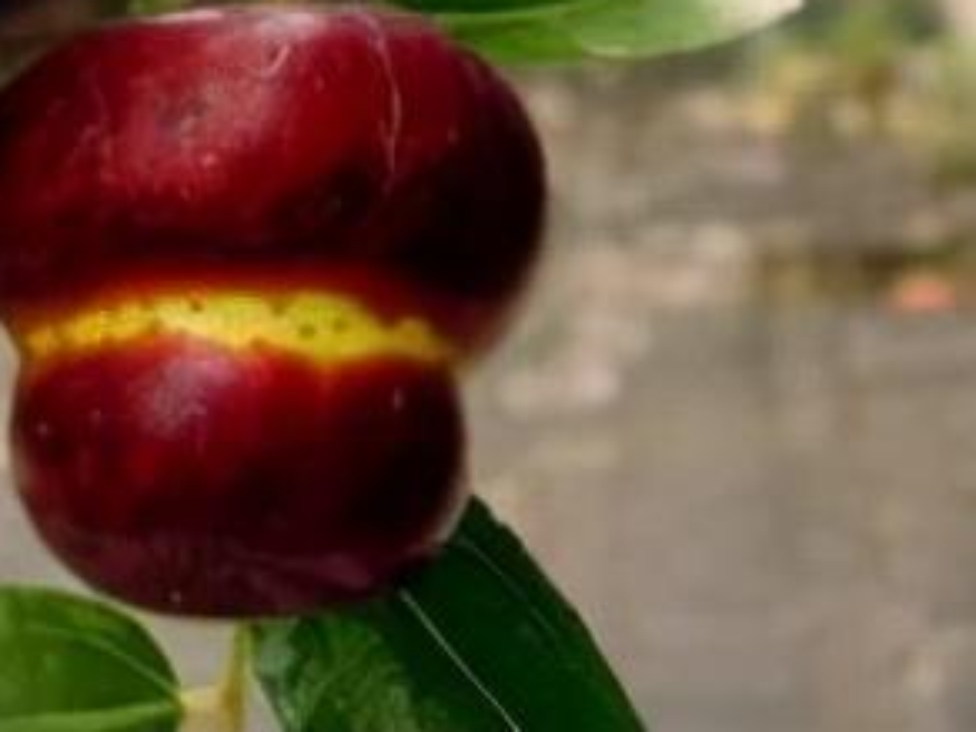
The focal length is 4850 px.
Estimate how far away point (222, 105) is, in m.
0.26
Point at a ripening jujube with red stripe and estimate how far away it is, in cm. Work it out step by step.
Location: (245, 292)
Endpoints: (185, 613), (305, 5)
Apparent size = √((305 - 185)² + (613 - 5)²) = 620 px
Real size ≈ 3.3 cm
Depth = focal length · real size / apparent size = 4850 · 3.3 / 620 = 25.8 cm
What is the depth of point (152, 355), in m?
0.26
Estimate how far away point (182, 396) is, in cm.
25.7
